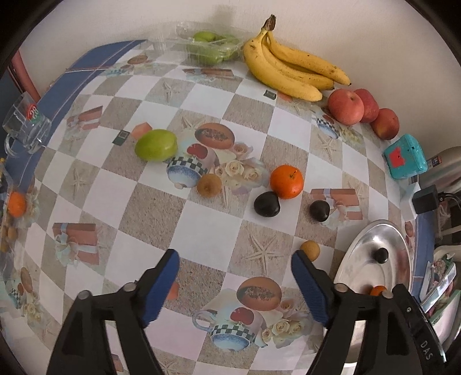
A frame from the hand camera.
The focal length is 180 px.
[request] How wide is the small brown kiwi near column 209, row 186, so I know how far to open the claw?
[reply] 1.0 inches.
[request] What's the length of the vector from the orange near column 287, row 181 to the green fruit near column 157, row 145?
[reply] 5.8 inches.
